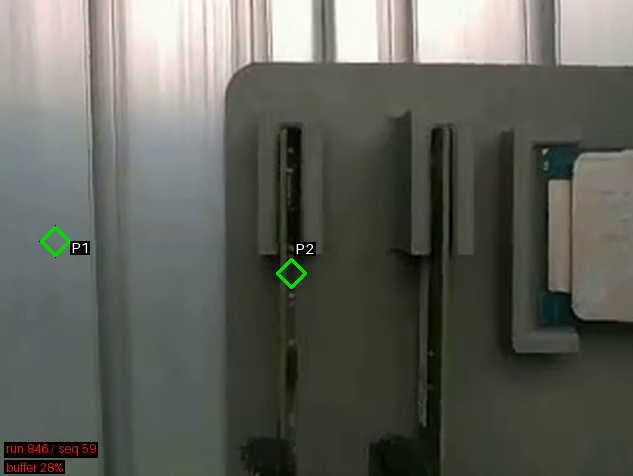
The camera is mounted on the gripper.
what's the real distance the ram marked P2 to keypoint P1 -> Around 6.7 centimeters, point to point.
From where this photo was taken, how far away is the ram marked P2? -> Maybe 19.2 centimeters.
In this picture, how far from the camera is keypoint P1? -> Around 20.7 centimeters.
